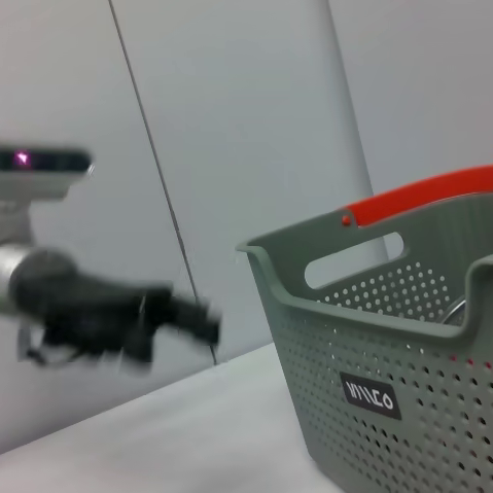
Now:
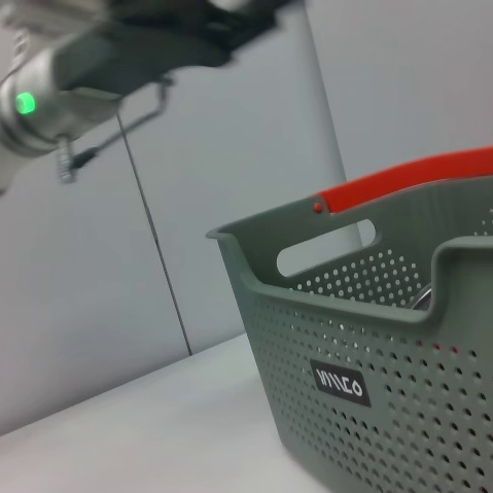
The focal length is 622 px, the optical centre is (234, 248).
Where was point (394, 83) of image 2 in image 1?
[422, 97]
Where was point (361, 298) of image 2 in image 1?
[389, 311]
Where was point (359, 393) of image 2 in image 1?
[390, 406]
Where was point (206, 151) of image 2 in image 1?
[233, 164]
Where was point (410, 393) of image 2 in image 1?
[441, 407]
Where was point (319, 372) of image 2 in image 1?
[349, 384]
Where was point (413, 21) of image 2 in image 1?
[441, 35]
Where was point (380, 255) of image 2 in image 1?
[408, 268]
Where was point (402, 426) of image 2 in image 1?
[434, 439]
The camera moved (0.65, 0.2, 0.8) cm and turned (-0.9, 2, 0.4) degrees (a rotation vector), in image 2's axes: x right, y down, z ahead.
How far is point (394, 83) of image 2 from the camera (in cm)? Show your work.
Same point in image 1: (422, 97)
Lens distortion: small
Corrected for the turn = (422, 97) rotated by (0.9, -2, -0.4) degrees = (398, 87)
Parallax in x = 398 - 394 = 4 px, too small to triangulate
Depth by eye ≈ 73.7 cm
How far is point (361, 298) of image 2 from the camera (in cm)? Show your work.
Same point in image 1: (389, 311)
Lens distortion: small
Corrected for the turn = (389, 311) rotated by (0.9, -2, -0.4) degrees = (366, 300)
Parallax in x = 366 - 361 = 5 px, too small to triangulate
Depth by eye ≈ 59.2 cm
